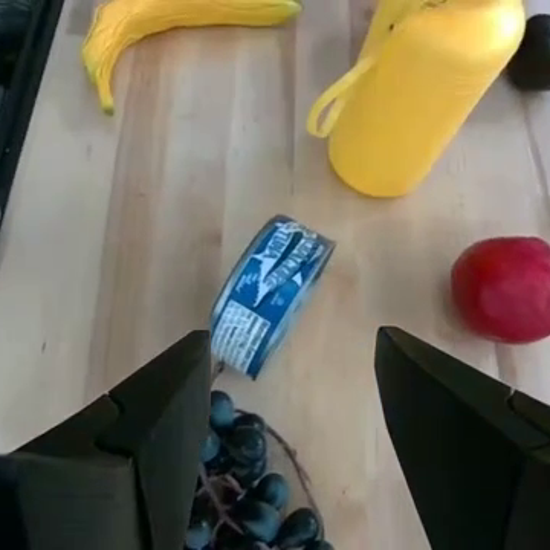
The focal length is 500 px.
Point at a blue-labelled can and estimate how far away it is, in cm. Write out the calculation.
Pixel: (268, 295)
Endpoints: (224, 361), (303, 226)
Apparent span = √((303 − 224)² + (361 − 226)²) = 156 px
True span ≈ 7.7 cm
Distance = focal length × true span / apparent span = 500 × 7.7 / 156 = 24.7 cm
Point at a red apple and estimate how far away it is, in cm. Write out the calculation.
Pixel: (511, 287)
Endpoints: (511, 237), (511, 344)
Apparent span = 344 − 237 = 107 px
True span ≈ 6.1 cm
Distance = focal length × true span / apparent span = 500 × 6.1 / 107 = 28.5 cm
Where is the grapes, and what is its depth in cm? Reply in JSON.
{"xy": [246, 489], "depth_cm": 24.6}
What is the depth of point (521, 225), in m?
0.353
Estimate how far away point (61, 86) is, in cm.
36.0
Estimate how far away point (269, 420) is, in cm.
28.4
